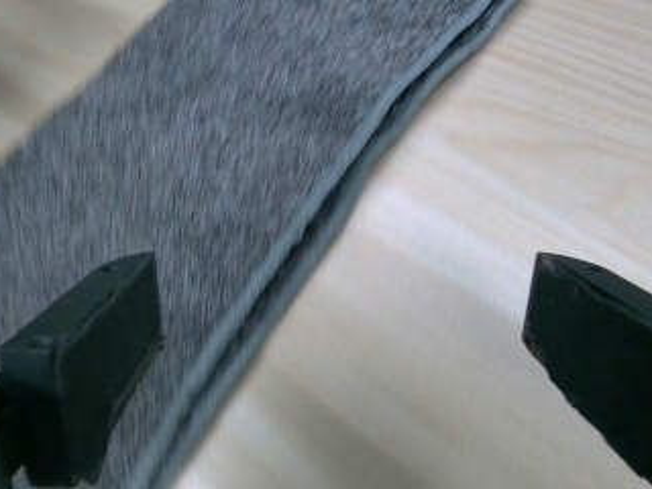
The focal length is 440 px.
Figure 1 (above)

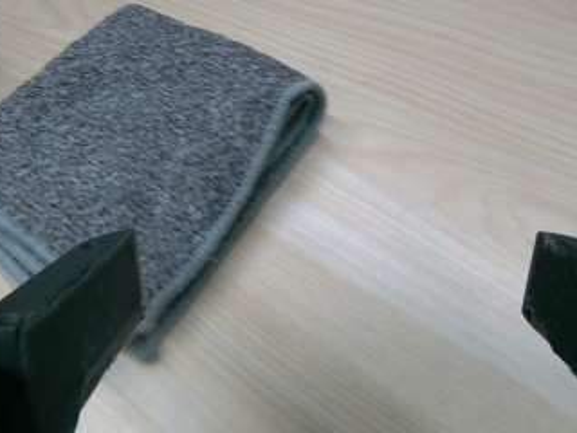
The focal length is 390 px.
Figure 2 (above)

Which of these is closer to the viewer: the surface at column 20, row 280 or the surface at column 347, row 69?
surface at column 20, row 280
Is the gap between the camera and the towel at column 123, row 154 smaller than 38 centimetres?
yes
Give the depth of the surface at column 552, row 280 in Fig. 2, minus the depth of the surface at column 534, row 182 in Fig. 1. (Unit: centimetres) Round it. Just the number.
-9
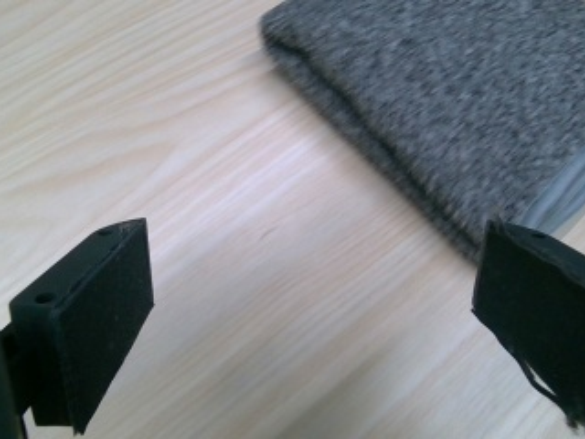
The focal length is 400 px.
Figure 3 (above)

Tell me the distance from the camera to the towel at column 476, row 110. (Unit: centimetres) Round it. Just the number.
15
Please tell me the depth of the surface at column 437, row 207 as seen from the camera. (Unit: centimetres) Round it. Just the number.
15
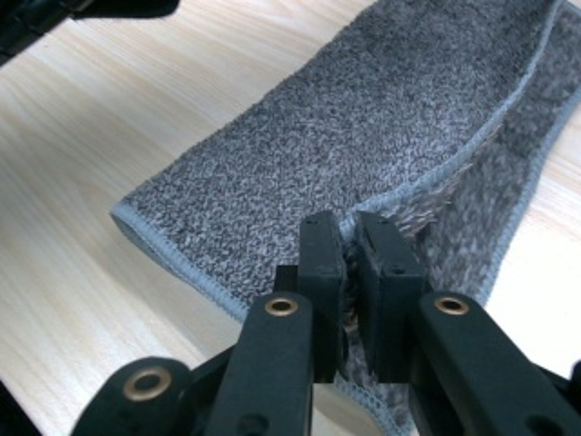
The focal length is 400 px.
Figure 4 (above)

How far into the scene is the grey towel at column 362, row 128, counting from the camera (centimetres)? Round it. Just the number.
19
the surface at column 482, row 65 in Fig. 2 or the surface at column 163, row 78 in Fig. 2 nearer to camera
surface at column 163, row 78 in Fig. 2
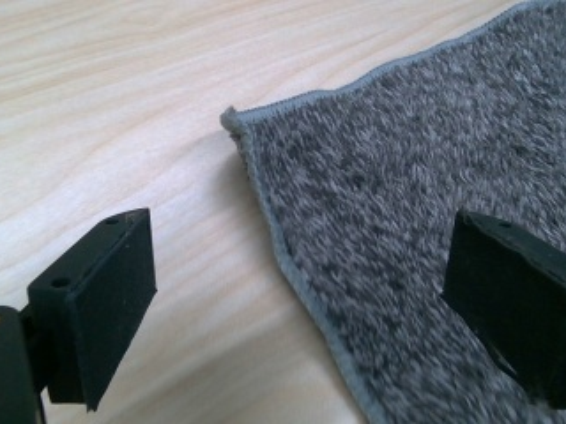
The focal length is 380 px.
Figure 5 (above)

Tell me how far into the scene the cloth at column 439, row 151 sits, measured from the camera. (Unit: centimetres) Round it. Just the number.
17
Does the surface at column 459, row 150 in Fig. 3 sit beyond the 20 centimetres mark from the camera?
no
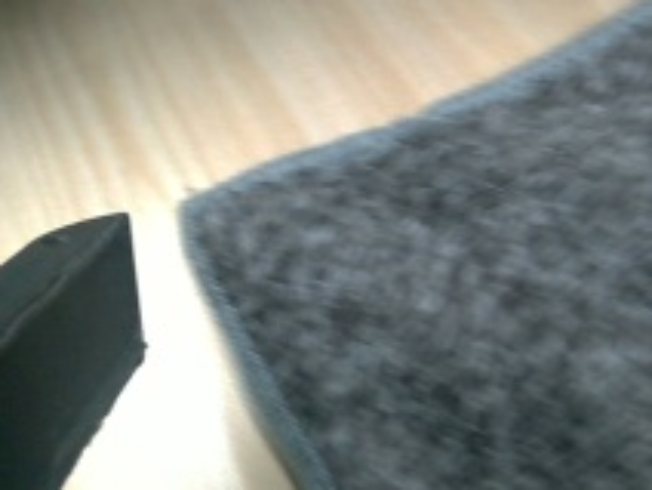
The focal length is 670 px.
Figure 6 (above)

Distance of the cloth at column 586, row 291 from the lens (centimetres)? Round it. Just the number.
14
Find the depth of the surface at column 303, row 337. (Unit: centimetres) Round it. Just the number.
14
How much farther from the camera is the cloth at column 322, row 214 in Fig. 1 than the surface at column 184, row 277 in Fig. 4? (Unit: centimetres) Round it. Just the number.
3
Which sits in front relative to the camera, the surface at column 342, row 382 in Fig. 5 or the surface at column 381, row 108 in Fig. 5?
surface at column 342, row 382 in Fig. 5
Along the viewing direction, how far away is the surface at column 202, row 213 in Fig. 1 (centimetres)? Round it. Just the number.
17
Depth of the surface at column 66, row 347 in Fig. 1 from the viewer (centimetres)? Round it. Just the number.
6
